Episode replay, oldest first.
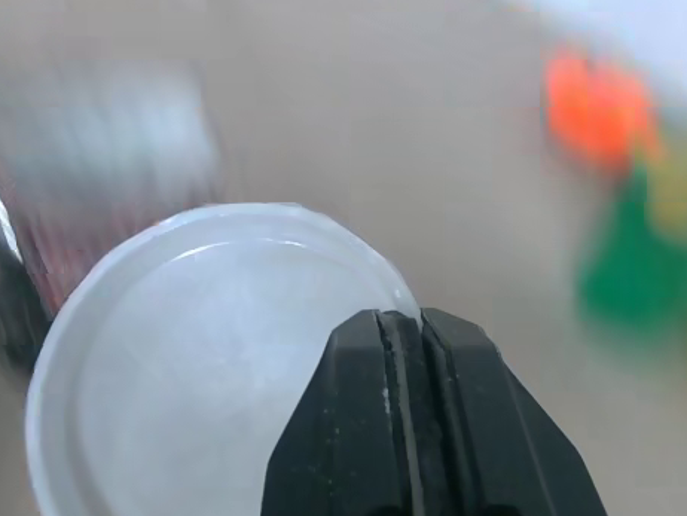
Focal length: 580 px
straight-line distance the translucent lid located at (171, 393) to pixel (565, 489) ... 7 cm.
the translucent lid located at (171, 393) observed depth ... 11 cm.
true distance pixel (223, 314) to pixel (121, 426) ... 3 cm.
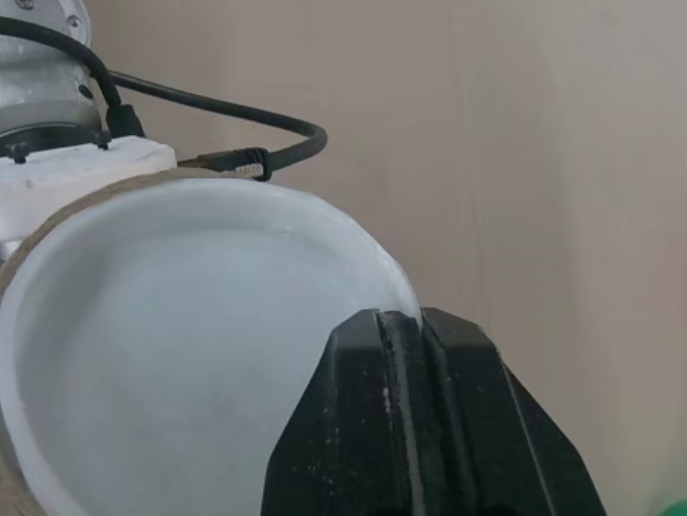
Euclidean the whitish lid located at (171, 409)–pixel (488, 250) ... 26 cm.
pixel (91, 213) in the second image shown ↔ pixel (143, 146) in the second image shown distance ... 8 cm.
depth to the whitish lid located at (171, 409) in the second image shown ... 10 cm.
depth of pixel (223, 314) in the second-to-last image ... 11 cm.
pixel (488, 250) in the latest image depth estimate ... 33 cm.
